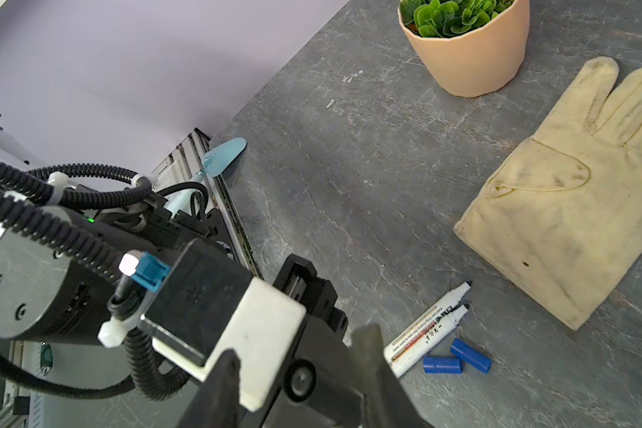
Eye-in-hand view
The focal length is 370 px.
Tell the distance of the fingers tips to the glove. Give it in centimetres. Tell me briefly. The glove sits 38.6 centimeters from the gripper's fingertips.
